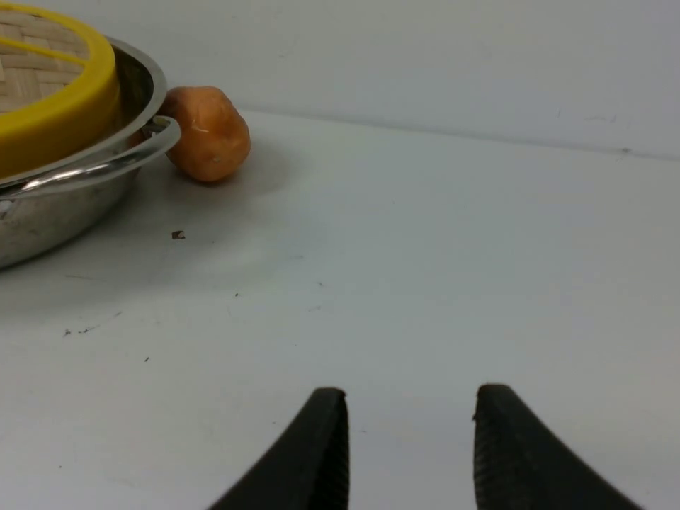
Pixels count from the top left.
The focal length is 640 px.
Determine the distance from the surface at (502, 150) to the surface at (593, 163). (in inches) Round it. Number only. 3
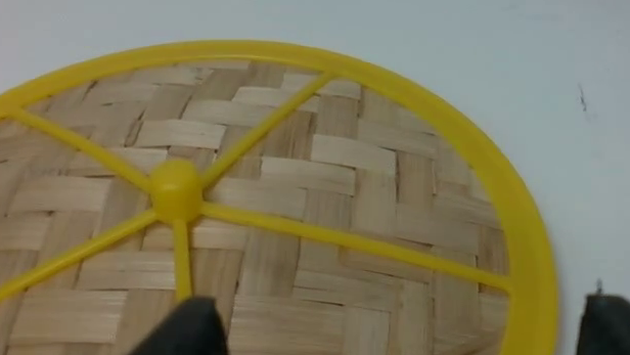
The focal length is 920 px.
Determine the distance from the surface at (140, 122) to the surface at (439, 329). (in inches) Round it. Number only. 5
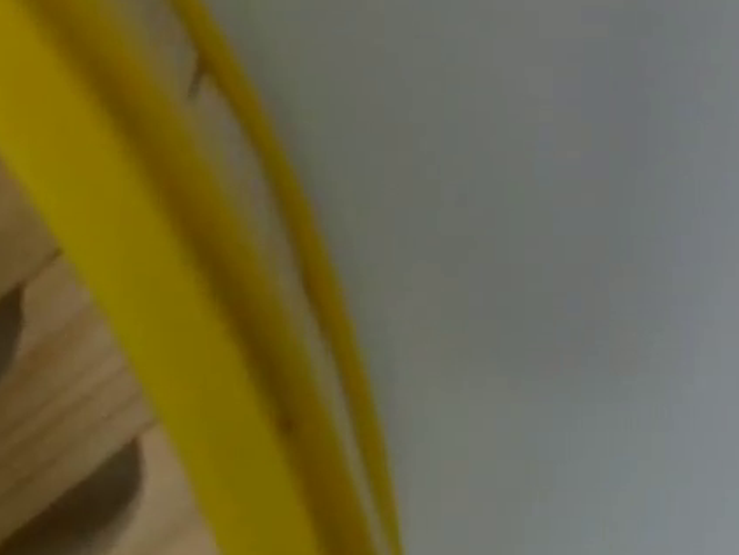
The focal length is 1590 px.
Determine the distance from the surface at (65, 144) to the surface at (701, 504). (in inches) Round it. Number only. 4
